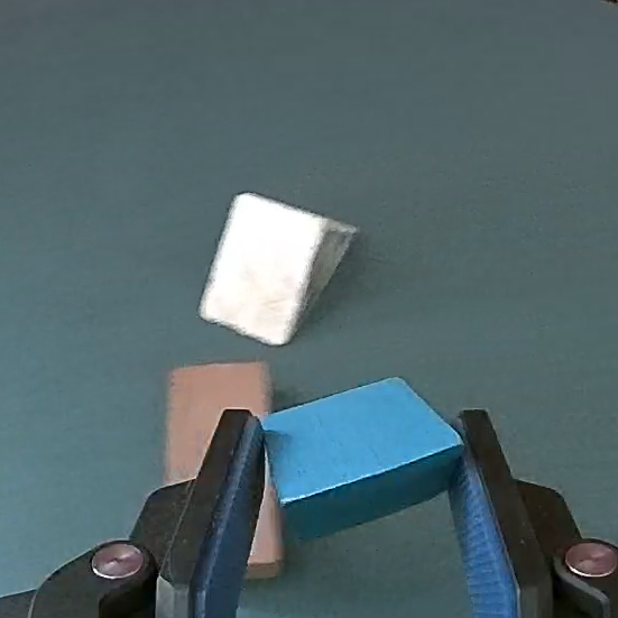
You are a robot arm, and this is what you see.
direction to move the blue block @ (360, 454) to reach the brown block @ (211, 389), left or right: left
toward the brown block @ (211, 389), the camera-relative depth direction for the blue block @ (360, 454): farther
